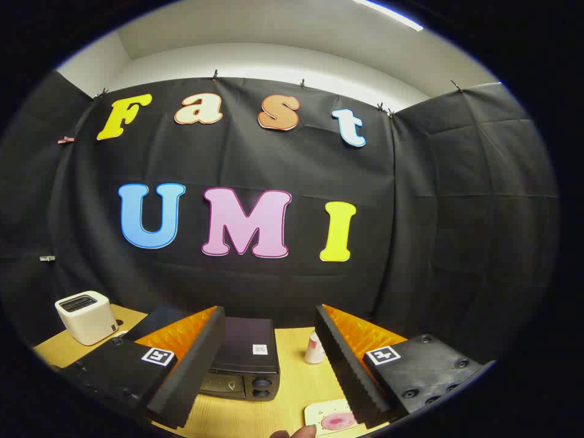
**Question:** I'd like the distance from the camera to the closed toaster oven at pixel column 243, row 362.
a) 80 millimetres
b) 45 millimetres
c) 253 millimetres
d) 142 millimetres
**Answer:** c

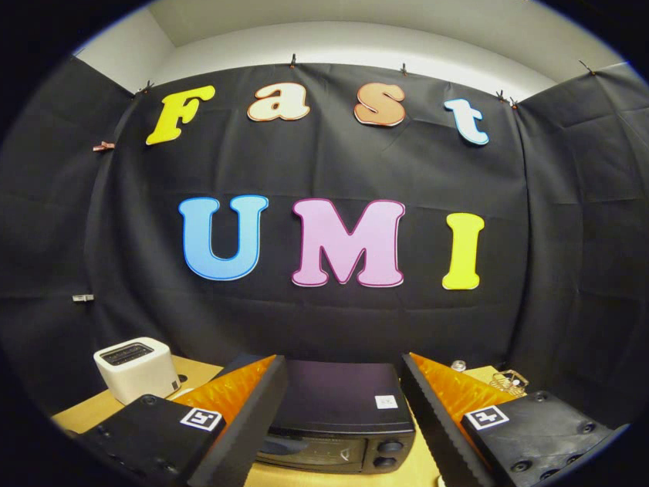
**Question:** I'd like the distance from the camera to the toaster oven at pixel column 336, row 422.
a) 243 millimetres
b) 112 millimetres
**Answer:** a

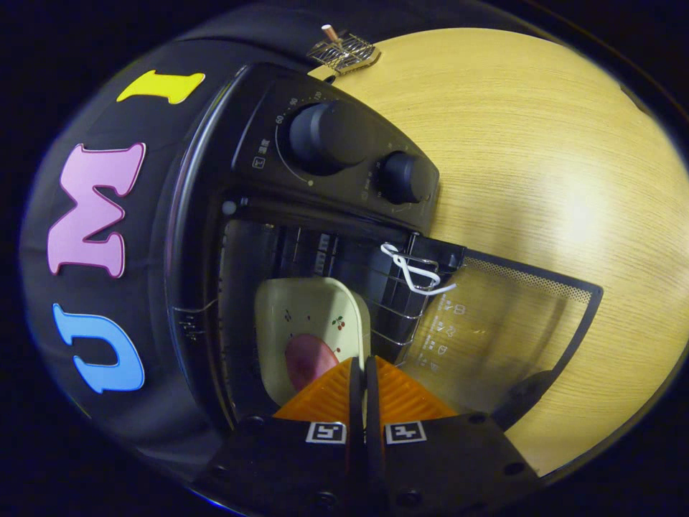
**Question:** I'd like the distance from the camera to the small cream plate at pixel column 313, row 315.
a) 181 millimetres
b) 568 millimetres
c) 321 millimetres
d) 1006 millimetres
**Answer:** a

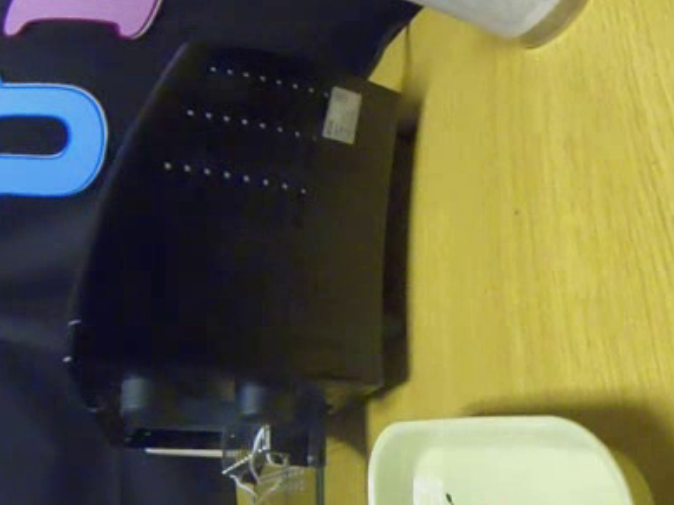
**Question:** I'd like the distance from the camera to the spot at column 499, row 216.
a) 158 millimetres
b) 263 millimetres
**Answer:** b

